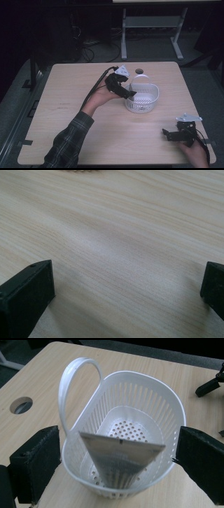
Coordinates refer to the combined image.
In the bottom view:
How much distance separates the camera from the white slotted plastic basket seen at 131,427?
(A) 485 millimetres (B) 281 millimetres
(B)
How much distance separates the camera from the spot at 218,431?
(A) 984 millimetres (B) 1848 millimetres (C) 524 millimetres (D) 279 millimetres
(D)
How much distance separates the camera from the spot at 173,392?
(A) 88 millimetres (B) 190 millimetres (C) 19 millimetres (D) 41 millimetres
(B)
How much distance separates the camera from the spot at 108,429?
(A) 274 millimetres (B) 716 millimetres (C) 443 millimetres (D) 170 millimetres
(A)
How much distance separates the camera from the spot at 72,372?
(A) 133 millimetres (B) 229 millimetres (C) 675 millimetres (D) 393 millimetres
(A)
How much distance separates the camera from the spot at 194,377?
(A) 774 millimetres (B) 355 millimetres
(B)
